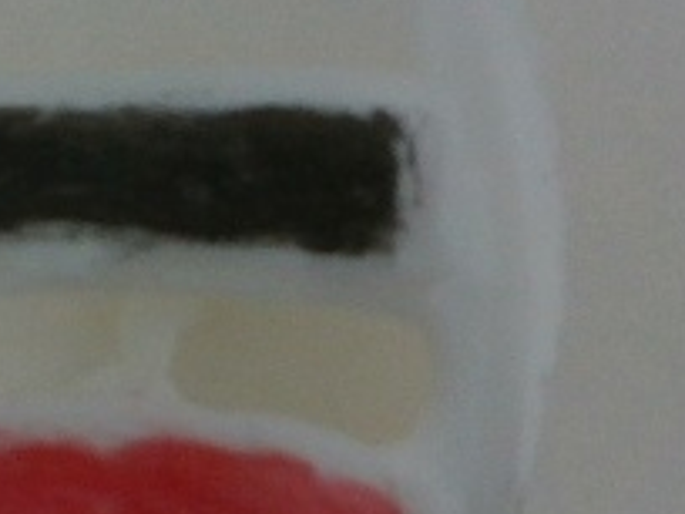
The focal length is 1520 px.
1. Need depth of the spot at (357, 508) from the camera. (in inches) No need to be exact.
4 in
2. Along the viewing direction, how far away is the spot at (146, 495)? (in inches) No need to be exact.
4 in
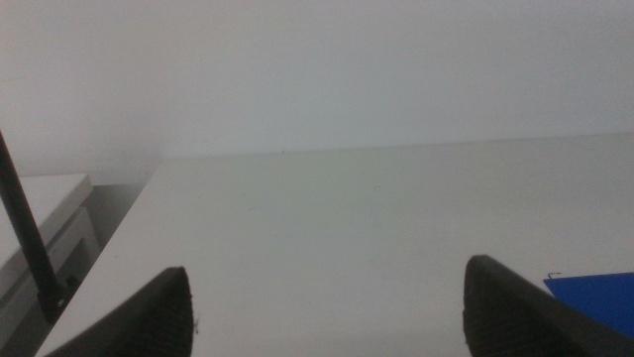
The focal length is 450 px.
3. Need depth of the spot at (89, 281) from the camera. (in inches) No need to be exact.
16 in
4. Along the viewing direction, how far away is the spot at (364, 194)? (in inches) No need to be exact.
21 in
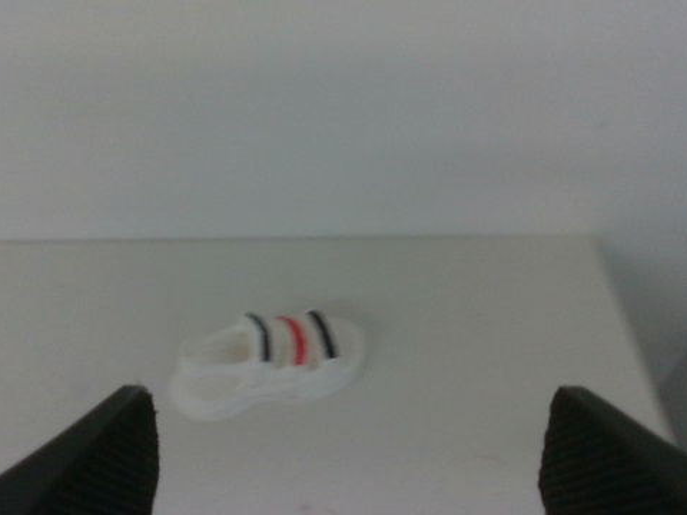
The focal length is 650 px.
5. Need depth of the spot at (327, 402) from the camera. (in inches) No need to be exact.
18 in
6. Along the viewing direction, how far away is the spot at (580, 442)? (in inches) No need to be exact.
4 in
